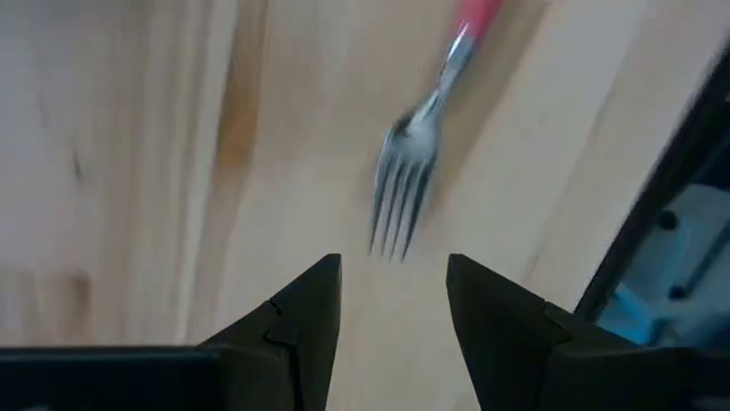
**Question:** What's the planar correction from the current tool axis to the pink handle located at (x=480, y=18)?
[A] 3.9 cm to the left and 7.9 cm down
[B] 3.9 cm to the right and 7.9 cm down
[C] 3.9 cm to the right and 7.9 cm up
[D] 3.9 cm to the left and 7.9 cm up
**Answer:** [C] 3.9 cm to the right and 7.9 cm up

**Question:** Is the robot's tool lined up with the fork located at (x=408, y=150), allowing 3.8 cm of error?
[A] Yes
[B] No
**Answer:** [A] Yes

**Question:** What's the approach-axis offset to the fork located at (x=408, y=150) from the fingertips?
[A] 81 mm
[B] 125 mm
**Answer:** [A] 81 mm

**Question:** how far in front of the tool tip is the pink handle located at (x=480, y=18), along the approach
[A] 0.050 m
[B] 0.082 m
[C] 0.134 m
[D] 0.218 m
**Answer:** [B] 0.082 m

